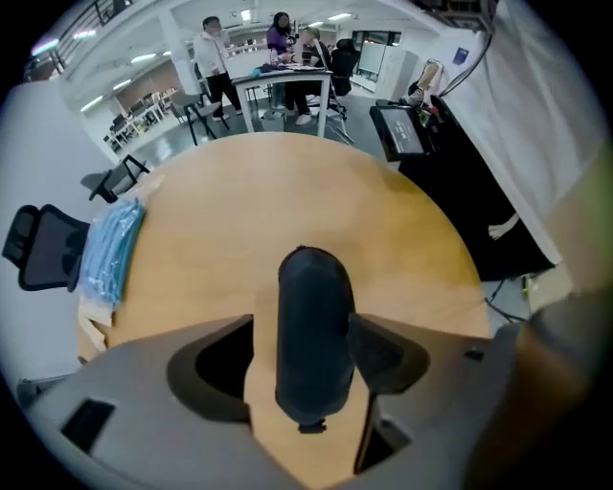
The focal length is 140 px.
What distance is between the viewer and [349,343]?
8.9cm

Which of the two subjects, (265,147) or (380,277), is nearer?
(380,277)

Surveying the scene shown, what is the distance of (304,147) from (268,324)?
317 millimetres

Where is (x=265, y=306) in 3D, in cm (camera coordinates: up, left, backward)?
(-8.3, 5.4, -18.0)

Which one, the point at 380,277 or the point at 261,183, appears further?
the point at 261,183

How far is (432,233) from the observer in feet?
0.681

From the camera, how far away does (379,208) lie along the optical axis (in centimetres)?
22.0

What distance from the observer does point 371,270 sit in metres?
0.192

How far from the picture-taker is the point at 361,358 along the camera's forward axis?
7.0 centimetres

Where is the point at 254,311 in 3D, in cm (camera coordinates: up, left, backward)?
(-9.0, 7.0, -17.8)

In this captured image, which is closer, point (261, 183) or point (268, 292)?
point (268, 292)

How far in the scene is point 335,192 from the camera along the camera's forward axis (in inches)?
8.95

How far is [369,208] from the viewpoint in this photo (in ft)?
0.720

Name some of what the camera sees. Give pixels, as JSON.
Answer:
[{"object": "dark glasses case", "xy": [311, 325]}]

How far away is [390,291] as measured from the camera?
183 millimetres

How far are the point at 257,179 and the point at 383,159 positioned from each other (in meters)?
1.519

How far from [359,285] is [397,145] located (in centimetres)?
26.0

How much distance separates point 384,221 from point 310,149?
19.7cm
